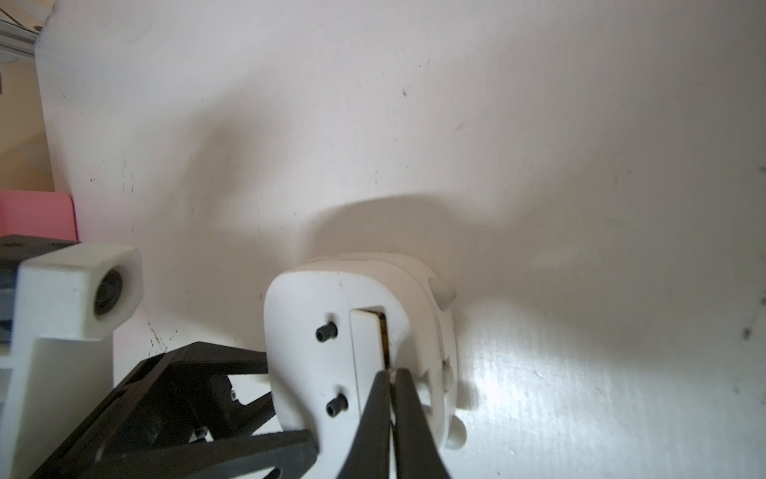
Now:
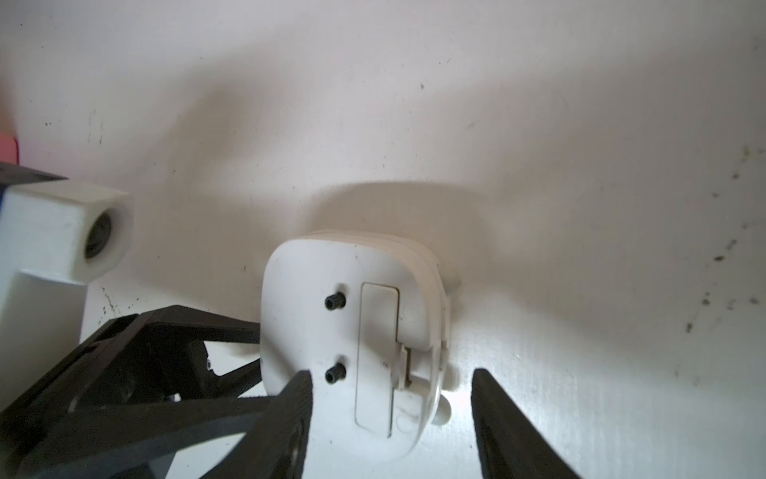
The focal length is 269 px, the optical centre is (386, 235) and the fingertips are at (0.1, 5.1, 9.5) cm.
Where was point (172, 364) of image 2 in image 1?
[197, 399]
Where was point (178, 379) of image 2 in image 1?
[204, 413]
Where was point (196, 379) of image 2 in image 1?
[221, 411]
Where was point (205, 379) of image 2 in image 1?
[230, 410]
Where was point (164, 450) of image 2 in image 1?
out of view
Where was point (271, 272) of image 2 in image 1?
[268, 306]
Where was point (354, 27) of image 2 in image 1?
[334, 41]
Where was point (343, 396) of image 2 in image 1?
[349, 427]
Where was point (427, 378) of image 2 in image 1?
[427, 404]
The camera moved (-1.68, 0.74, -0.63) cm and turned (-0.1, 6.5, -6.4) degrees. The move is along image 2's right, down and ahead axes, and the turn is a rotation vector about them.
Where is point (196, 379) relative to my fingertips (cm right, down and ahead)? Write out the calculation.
In image 1: (221, 411)
Lens distortion: small
Without the rotation = (221, 411) rotated by (0.1, -6.5, 6.4) degrees = (155, 403)
Disparity in x = 155 - 196 = -41 px
Pixels from centre = 155 - 386 = -231 px
Depth = (focal length × move right - pixels from centre × move ahead) / disparity = (269 × (-1.68) - (-231) × (-0.63)) / (-41) = (-451.92 - 145.53) / (-41) = -597.45 / (-41) = 14.6 cm
Right of the camera ≈ -10.4 cm
Down from the camera ≈ 7.3 cm
Offset = (right, down, depth) - fingertips = (-10.4, 7.3, 14.6) - (0.1, 5.1, 9.5) = (-10.5, 2.2, 5.1) cm
Is that point where the fingertips would close? no
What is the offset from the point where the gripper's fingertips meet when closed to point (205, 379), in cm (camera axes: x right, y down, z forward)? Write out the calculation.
In image 1: (230, 410)
Lens distortion: small
Without the rotation = (230, 410) rotated by (0.1, -6.5, 6.4) degrees = (166, 402)
Disparity in x = 166 - 205 = -39 px
Pixels from centre = 166 - 386 = -220 px
Depth = (focal length × move right - pixels from centre × move ahead) / disparity = (269 × (-1.68) - (-220) × (-0.63)) / (-39) = (-451.92 - 138.6) / (-39) = -590.52 / (-39) = 15.1 cm
Right of the camera ≈ -10.2 cm
Down from the camera ≈ 7.5 cm
Offset = (right, down, depth) - fingertips = (-10.2, 7.5, 15.1) - (0.1, 5.1, 9.5) = (-10.3, 2.4, 5.6) cm
Is that point where the fingertips would close? no
